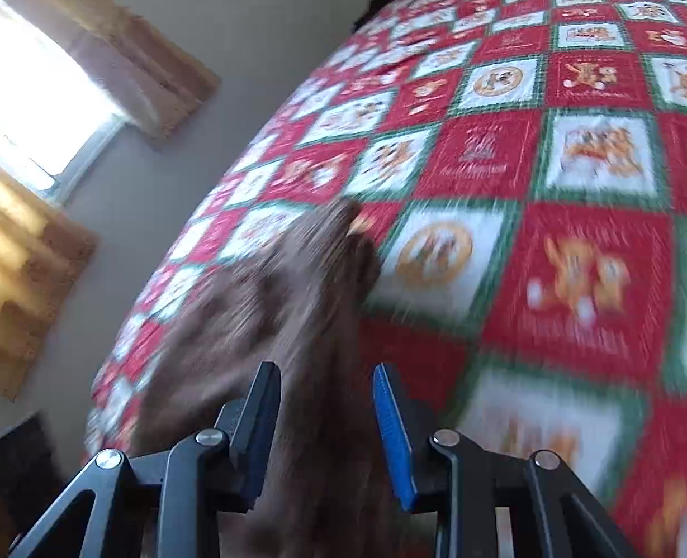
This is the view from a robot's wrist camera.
Operator: If I'm looking through this camera, how far away is the surface at column 506, row 394, in cm? Leave out the unit.
Robot: 12.5
Operator: If I'm looking through this camera, how far away is the surface at column 105, row 117, in cm? Leave out the unit.
Robot: 105.5
Operator: If I'm looking through this camera, how far away is the surface at column 446, row 217, in cm? Leave out the unit.
Robot: 20.3
Operator: If I'm looking through this camera, how far away is the surface at column 110, row 135, in cm? Leave out the unit.
Robot: 104.8
Operator: If I'm looking through this camera, how far away is the surface at column 83, row 95, in cm? Leave out the unit.
Robot: 96.4
